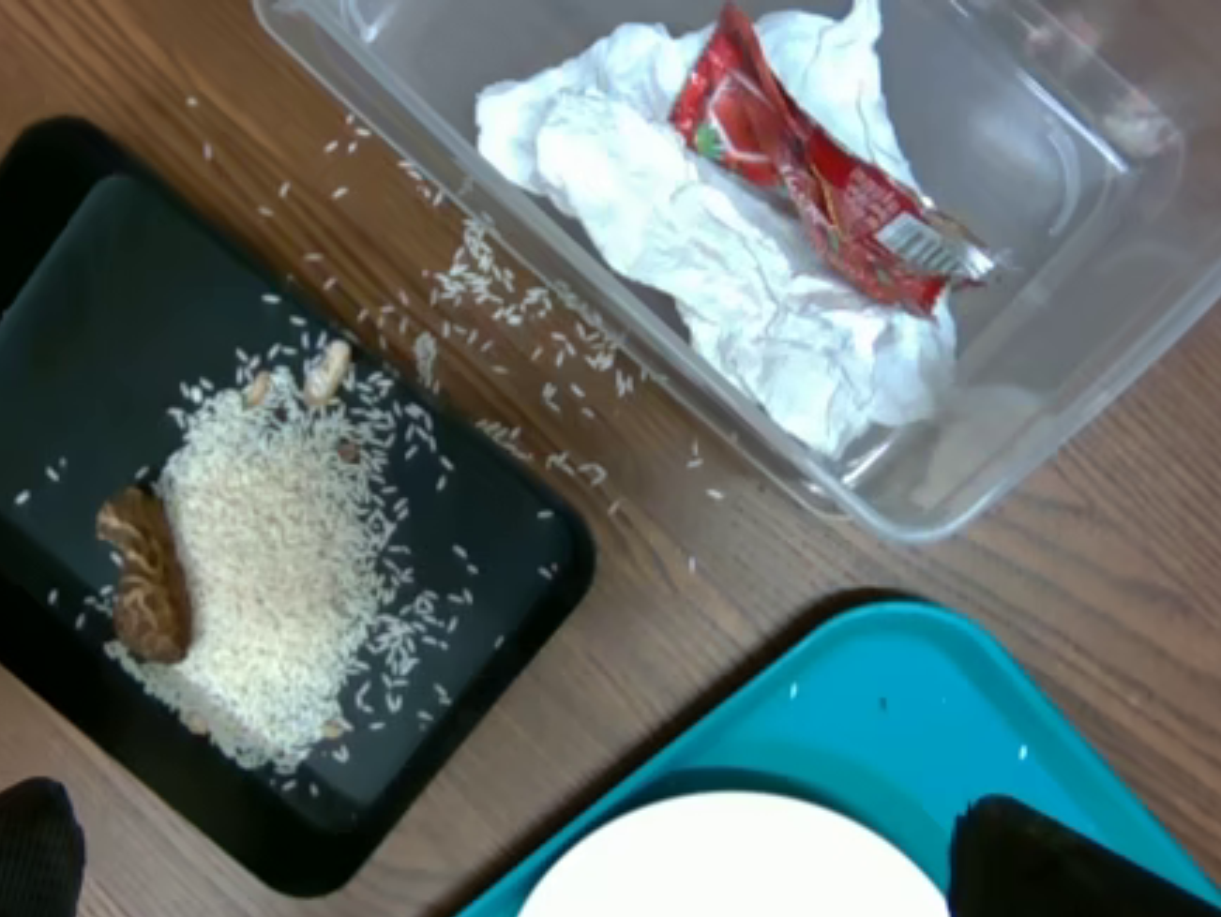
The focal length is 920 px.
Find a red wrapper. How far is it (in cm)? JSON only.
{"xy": [896, 248], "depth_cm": 30.1}
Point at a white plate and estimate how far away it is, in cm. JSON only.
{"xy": [732, 901], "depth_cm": 36.1}
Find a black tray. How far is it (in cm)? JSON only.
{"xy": [52, 336], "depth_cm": 37.7}
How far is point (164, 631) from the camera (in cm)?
36.4
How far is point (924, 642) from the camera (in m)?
0.352
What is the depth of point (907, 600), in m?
0.356
